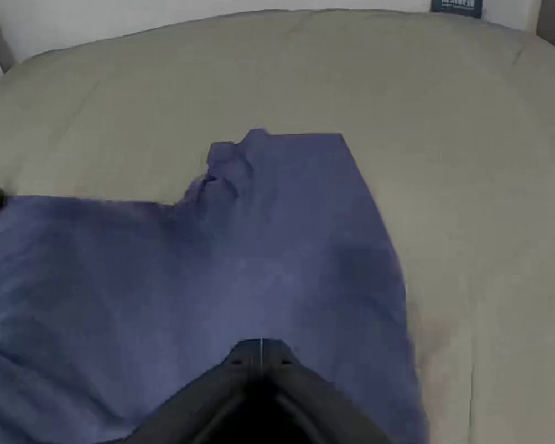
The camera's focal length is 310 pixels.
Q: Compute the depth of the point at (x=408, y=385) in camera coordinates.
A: 7.8 in
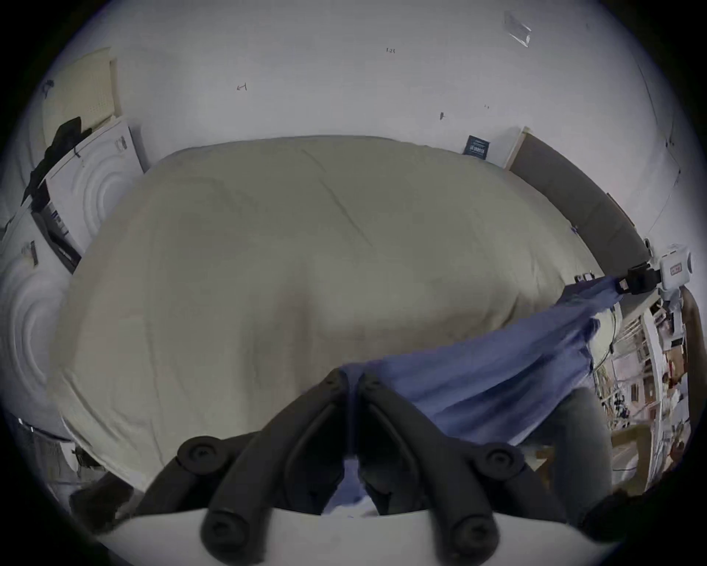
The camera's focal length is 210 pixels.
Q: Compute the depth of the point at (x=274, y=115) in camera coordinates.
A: 28.0 in
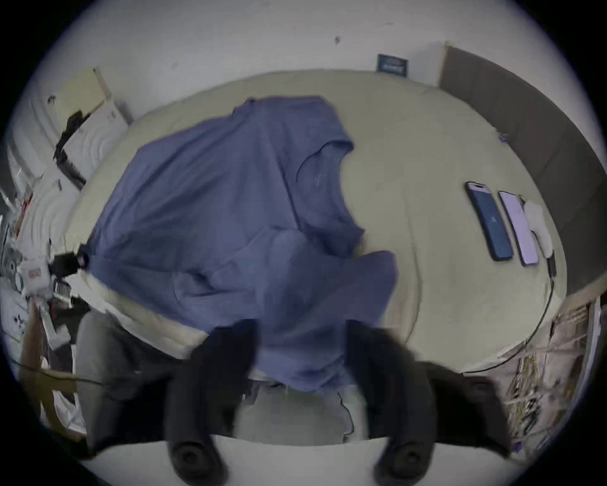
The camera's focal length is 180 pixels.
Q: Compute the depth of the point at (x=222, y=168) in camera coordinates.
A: 10.4 in
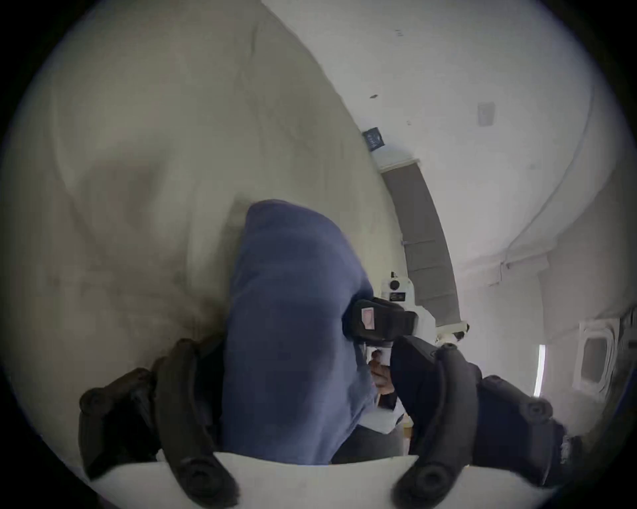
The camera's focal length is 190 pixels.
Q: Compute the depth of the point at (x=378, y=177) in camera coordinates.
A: 39.4 in
